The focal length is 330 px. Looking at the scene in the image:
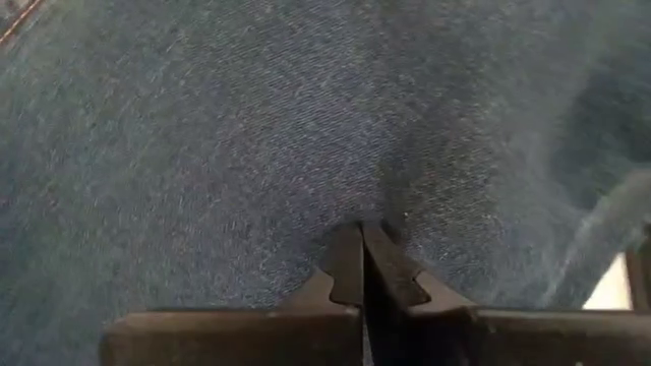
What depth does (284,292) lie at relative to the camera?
0.106 m

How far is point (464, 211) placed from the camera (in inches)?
4.34

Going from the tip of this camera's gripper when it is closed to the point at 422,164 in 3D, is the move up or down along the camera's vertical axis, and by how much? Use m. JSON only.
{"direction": "up", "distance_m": 0.025}

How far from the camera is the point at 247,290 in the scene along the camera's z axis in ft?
0.343

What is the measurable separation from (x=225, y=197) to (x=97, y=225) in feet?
0.128

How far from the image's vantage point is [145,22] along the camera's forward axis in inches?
3.75

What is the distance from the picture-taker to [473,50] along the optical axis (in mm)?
106

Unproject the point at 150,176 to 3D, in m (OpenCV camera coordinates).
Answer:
(-0.054, -0.002, 0.099)

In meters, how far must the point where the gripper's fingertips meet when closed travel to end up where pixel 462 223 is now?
0.035

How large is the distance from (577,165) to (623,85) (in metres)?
0.032

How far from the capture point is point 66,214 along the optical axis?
0.097 meters

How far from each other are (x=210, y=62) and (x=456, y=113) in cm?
7.9

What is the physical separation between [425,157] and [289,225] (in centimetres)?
4.9

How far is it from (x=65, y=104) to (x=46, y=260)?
47mm

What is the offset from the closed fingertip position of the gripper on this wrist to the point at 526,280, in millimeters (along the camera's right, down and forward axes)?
(59, 15, 5)

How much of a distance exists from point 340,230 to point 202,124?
54 millimetres

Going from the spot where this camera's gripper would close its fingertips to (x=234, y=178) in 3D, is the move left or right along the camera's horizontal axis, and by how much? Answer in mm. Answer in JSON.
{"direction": "left", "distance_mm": 39}

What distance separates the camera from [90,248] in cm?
9.9

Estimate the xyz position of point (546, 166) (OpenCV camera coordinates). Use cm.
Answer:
(7.6, -0.6, 11.3)

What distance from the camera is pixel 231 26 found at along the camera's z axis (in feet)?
0.322

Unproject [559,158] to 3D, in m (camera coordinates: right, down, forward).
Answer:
(0.081, -0.009, 0.113)

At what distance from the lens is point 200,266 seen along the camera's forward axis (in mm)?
103
